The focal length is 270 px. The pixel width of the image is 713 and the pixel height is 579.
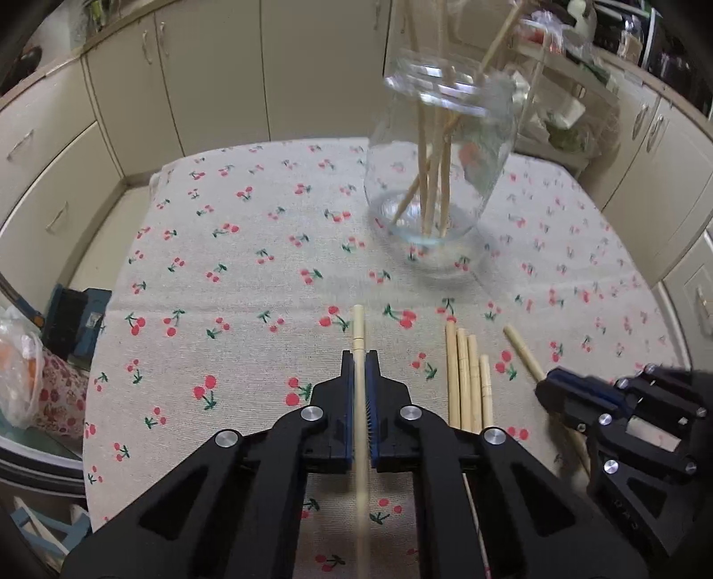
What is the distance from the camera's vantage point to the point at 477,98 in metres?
0.097

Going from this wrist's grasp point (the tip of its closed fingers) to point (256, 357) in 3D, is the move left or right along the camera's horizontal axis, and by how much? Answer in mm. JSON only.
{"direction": "left", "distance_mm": 49}

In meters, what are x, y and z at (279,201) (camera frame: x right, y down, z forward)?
(-0.057, -0.067, 0.196)

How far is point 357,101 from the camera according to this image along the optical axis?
0.738m

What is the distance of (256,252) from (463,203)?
0.132 meters

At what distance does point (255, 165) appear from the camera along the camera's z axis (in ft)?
0.733

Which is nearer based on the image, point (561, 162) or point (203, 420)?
point (203, 420)

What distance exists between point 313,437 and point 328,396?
0.062 ft

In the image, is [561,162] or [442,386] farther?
[561,162]

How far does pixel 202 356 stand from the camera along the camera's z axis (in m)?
0.126

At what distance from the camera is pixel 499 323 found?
0.151 m

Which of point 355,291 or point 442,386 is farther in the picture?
point 355,291

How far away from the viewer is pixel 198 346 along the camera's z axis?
12.8cm

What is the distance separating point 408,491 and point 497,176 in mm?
176

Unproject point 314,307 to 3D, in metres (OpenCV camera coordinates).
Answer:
(-0.022, 0.009, 0.149)

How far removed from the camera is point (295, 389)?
123 mm

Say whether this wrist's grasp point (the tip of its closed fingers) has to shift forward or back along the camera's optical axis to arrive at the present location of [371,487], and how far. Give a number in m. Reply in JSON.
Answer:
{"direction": "back", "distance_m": 0.032}

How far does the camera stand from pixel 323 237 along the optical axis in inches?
7.04

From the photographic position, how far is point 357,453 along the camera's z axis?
0.342 feet

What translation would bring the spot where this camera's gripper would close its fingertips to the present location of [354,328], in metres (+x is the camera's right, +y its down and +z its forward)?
(0.000, -0.015, 0.010)

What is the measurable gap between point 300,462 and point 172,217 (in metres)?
0.205

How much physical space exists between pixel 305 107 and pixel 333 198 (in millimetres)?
777

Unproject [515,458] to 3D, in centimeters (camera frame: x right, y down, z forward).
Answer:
(4.4, 4.6, 5.5)

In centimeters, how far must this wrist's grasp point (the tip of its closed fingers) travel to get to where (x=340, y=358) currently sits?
0.7

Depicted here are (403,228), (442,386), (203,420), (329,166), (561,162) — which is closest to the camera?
(203,420)

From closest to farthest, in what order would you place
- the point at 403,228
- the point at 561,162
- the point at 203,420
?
the point at 203,420, the point at 403,228, the point at 561,162

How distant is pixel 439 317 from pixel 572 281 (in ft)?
0.444
